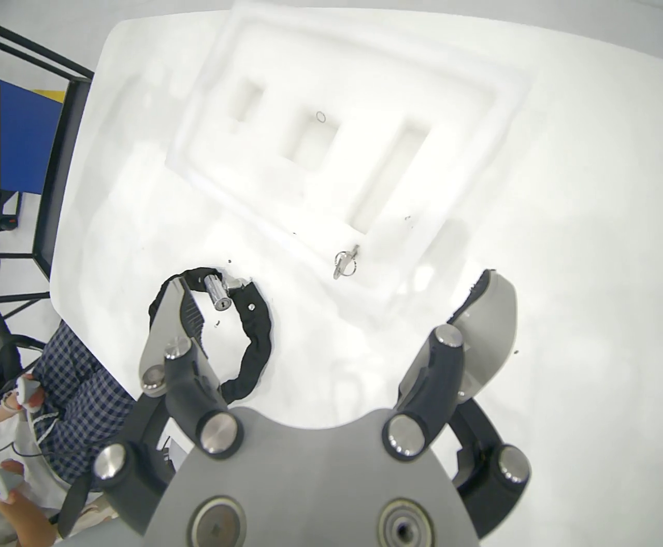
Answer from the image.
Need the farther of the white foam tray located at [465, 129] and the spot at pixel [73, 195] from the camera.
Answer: Farther: the spot at pixel [73, 195]
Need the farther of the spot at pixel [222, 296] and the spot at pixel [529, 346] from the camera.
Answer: Farther: the spot at pixel [222, 296]
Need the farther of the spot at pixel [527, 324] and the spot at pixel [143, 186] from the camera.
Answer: Farther: the spot at pixel [143, 186]
